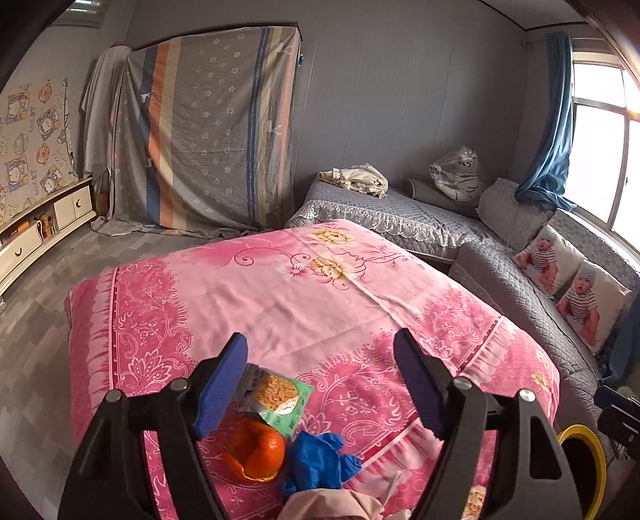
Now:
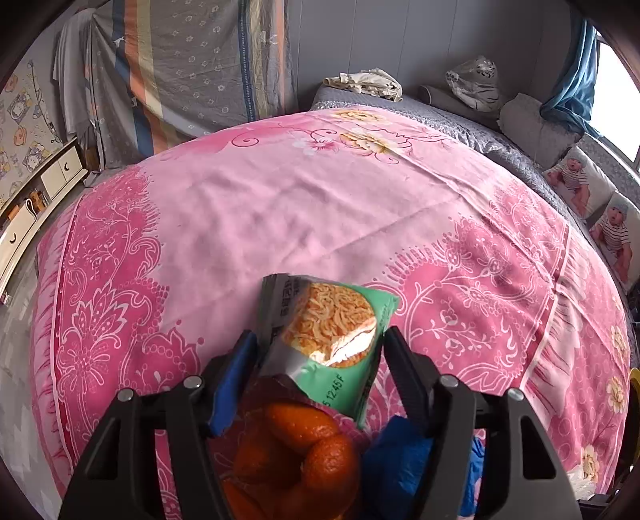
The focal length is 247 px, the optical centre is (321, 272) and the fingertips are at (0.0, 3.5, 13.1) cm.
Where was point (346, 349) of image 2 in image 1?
[283, 407]
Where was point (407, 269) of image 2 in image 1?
[331, 367]
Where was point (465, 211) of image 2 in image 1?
[388, 325]
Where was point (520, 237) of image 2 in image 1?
[434, 341]
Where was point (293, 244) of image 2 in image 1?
[268, 347]
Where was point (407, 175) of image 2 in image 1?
[350, 300]
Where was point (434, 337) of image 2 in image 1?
[340, 404]
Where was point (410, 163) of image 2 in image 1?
[357, 288]
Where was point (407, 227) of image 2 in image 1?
[337, 340]
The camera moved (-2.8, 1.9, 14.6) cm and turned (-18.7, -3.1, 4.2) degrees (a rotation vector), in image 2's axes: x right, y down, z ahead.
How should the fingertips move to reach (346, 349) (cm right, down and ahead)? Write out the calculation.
Same point in image 1: (283, 407)
Lens distortion: too large to triangulate
Depth ≈ 9.4 cm
Right of the camera ≈ 1.0 cm
Down from the camera ≈ 3.1 cm
Offset = (right, down, depth) − fingertips = (1.0, 3.1, 9.4) − (0.0, 3.5, 13.1) = (1.0, -0.4, -3.7) cm
Is that point where the fingertips would close? maybe
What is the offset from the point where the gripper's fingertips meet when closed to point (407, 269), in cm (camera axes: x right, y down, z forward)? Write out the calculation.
Same point in image 1: (331, 367)
Lens distortion: small
With the camera's turn undone = (331, 367) rotated by (18.7, 3.1, -4.2) degrees = (347, 281)
Disparity in x = 347 − 407 = -60 px
Pixels from centre = 347 − 321 = 26 px
Depth = (focal length × move right − pixels from centre × move ahead) ÷ disparity = (247 × (-2.8) − 26 × 14.6) ÷ (-60) = (-691.6 − 379.6) ÷ (-60) = -1071.2 ÷ (-60) = 17.9 cm
Right of the camera ≈ 6.5 cm
Down from the camera ≈ -0.2 cm
Offset = (right, down, depth) − fingertips = (6.5, -0.2, 17.9) − (0.0, 3.5, 13.1) = (6.5, -3.7, 4.8) cm
Is that point where the fingertips would close? no
